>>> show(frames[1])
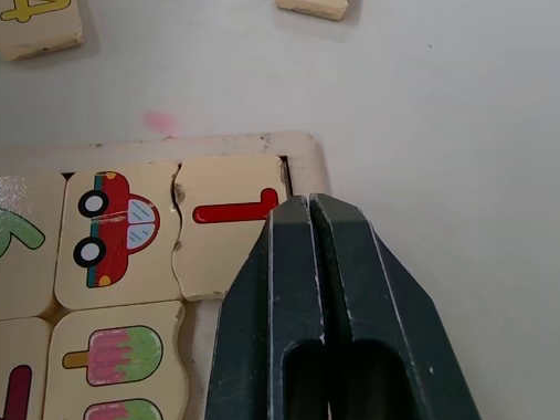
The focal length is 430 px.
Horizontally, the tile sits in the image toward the left.
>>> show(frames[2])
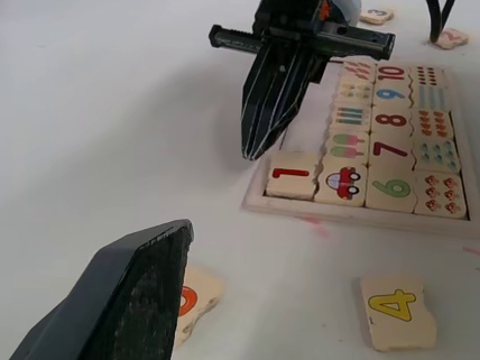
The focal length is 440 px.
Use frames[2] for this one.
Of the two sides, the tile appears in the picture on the right.
